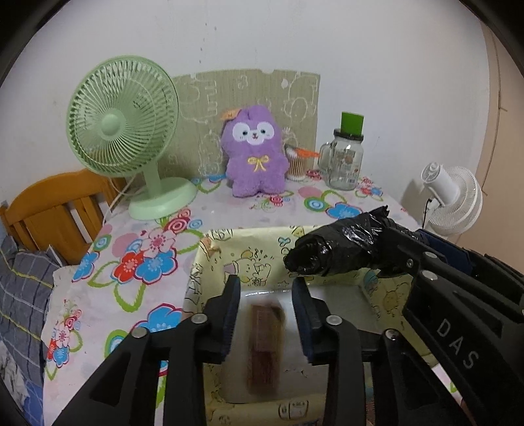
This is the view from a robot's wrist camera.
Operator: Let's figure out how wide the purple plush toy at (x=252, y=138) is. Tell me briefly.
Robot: 11.6 cm
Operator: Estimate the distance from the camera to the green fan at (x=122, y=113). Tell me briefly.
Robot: Estimated at 20.3 cm.
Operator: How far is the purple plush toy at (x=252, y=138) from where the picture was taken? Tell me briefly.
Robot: About 39.0 cm from the camera.
